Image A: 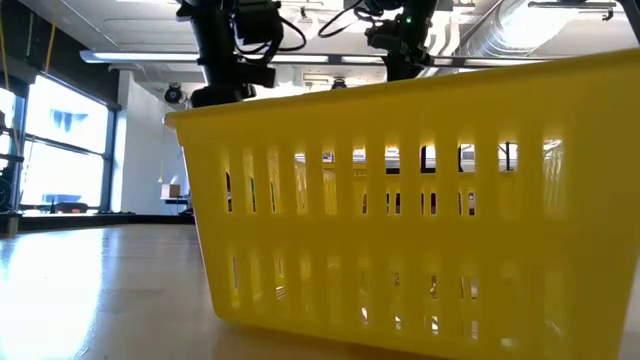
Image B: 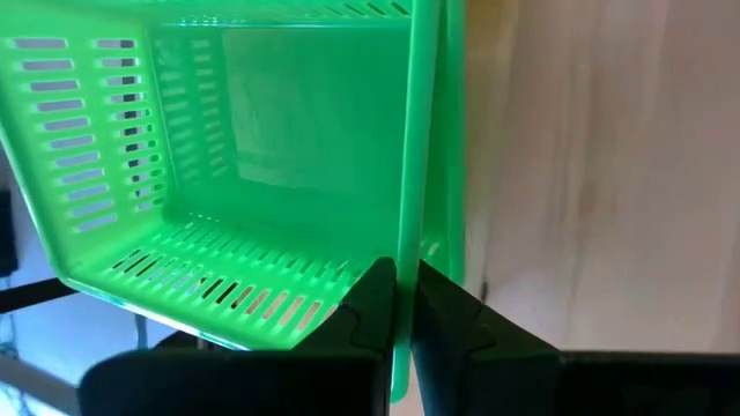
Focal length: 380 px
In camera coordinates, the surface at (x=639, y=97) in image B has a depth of 19.4 cm.
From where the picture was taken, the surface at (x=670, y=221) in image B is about 19.6 cm away.
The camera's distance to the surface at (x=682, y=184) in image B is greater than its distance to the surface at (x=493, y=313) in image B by 12.0 cm.
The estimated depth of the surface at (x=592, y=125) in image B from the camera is 20.4 cm.
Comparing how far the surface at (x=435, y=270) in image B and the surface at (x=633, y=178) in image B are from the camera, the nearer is the surface at (x=435, y=270) in image B.
